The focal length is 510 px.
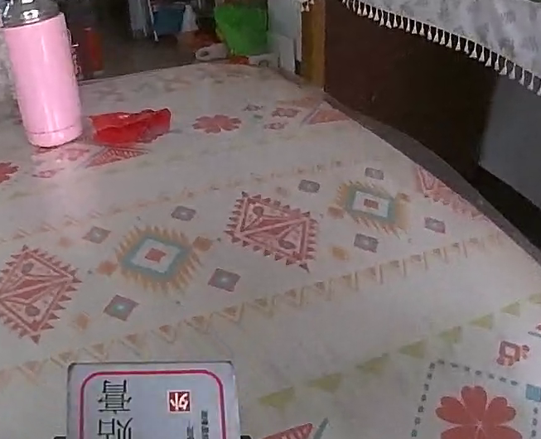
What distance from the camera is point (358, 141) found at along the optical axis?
1.748ft

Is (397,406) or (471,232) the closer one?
(397,406)

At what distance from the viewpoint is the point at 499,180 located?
1885 mm

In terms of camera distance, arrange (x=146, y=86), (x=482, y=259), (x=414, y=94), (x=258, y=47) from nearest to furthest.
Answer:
(x=482, y=259)
(x=146, y=86)
(x=414, y=94)
(x=258, y=47)

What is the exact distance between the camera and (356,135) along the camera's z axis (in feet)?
1.798

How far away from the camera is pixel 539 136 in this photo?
1.644m

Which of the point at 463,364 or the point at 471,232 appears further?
the point at 471,232

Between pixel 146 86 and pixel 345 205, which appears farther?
pixel 146 86

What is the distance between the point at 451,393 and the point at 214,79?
55.1 centimetres

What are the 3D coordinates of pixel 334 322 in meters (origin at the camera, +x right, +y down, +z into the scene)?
(0.040, 0.062, 0.309)

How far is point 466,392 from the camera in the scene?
26.7 cm

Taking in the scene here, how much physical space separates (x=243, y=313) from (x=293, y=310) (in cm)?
3.2

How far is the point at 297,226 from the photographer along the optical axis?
0.395m

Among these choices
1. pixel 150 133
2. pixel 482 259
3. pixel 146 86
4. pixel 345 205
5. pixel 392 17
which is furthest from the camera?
pixel 392 17

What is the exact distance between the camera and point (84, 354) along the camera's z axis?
276mm

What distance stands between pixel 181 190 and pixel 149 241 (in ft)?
0.256

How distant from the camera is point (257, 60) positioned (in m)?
3.120

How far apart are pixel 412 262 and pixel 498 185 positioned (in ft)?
5.735

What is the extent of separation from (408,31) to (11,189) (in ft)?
4.154

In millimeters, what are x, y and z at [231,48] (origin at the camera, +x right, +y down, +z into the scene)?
(-200, -1079, 3077)

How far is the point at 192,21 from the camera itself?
3734mm

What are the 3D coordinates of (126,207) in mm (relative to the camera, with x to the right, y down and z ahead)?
(-119, -11, 412)

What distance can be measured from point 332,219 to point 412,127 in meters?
1.419
